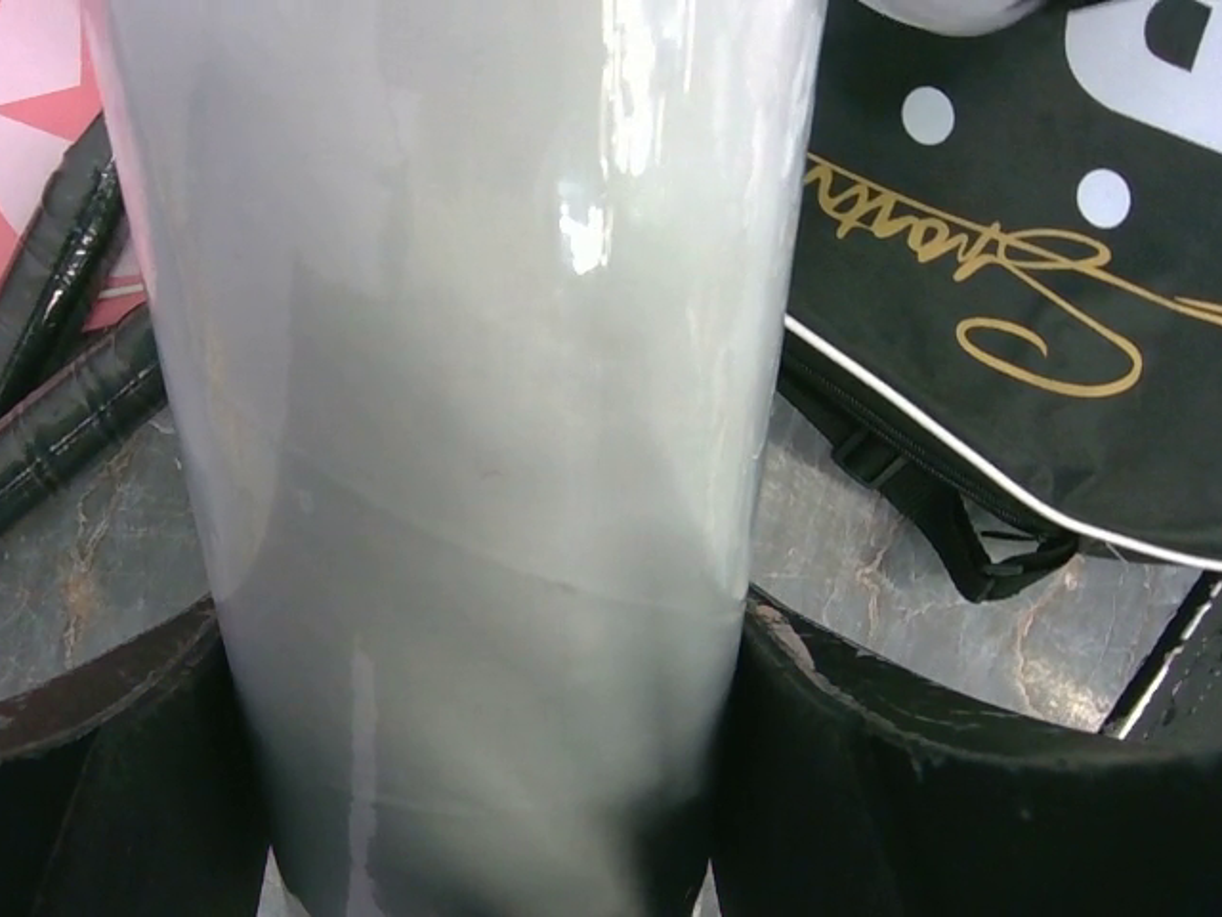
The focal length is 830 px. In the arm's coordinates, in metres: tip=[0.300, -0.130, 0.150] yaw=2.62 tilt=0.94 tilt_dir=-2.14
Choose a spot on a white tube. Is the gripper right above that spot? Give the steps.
White tube: pixel (461, 190)
Going straight down, the gripper lands at: (489, 564)
Gap right in the image ≈ -0.007 m
Gap up in the image ≈ 0.032 m
Image right, in the arm's axes = (cos(yaw), sin(yaw)) = (cos(2.62), sin(2.62)) = (-0.867, 0.498)
Image up, in the arm's axes = (-sin(yaw), cos(yaw)) = (-0.498, -0.867)
Move = gap right * image right + gap up * image up = -0.007 * (-0.867, 0.498) + 0.032 * (-0.498, -0.867) = (-0.010, -0.031) m
New position = tip + move = (0.300, -0.130) + (-0.010, -0.031) = (0.290, -0.161) m
Length of the move = sqrt((-0.010)^2 + (-0.031)^2) = 0.033 m
Lined up (within 0.02 m)? 0.033 >= 0.02, so no
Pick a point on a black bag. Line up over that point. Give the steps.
Black bag: pixel (1041, 371)
Going straight down, the gripper lands at: (489, 564)
Gap right in the image ≈ 0.180 m
Gap up in the image ≈ 0.052 m
Image right, in the arm's axes = (cos(yaw), sin(yaw)) = (cos(2.62), sin(2.62)) = (-0.867, 0.498)
Image up, in the arm's axes = (-sin(yaw), cos(yaw)) = (-0.498, -0.867)
Move = gap right * image right + gap up * image up = 0.180 * (-0.867, 0.498) + 0.052 * (-0.498, -0.867) = (-0.182, 0.045) m
New position = tip + move = (0.300, -0.130) + (-0.182, 0.045) = (0.118, -0.085) m
Length of the move = sqrt((-0.182)^2 + 0.045^2) = 0.187 m
Lined up to begin with (within 0.02 m)? 0.187 >= 0.02, so no
